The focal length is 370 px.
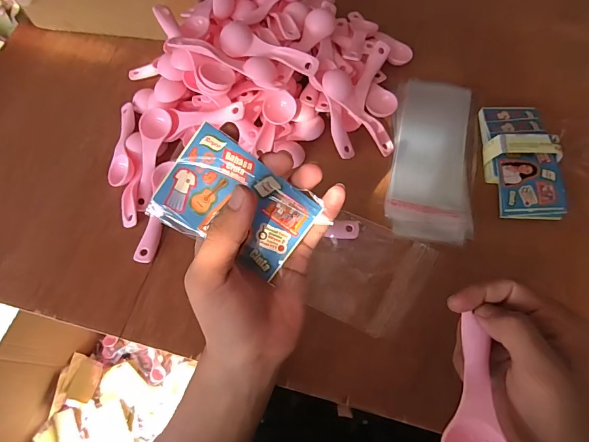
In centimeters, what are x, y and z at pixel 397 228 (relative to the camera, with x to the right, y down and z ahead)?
(10.7, 0.8, 38.9)

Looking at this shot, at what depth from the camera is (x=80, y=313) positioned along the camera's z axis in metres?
0.363

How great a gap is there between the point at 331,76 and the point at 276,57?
63 mm

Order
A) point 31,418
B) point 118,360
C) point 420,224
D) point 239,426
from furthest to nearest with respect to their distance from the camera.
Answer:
1. point 118,360
2. point 31,418
3. point 420,224
4. point 239,426

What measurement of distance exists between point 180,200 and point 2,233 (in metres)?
0.295

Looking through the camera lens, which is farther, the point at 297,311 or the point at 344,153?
the point at 344,153

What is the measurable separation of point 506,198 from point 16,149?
53.8 centimetres

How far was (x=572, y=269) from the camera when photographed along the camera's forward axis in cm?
35.9

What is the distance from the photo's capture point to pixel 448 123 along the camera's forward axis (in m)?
0.431

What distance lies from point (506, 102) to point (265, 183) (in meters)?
0.379

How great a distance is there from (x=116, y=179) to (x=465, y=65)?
1.480ft

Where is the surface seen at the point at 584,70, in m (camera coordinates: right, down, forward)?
(0.355, -0.184, 0.455)

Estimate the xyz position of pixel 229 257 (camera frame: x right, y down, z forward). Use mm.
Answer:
(-35, 20, 202)

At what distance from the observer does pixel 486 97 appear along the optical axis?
1.511 ft

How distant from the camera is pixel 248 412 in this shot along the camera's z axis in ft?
0.837

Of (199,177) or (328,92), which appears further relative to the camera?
(328,92)

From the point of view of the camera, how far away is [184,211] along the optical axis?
23.3cm

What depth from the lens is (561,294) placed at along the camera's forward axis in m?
0.354

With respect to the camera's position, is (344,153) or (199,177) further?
(344,153)

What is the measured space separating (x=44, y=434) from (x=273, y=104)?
1.050 meters

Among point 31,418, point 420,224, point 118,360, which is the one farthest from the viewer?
point 118,360

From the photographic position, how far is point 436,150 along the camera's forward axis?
41.7 centimetres

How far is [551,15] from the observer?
0.497 meters
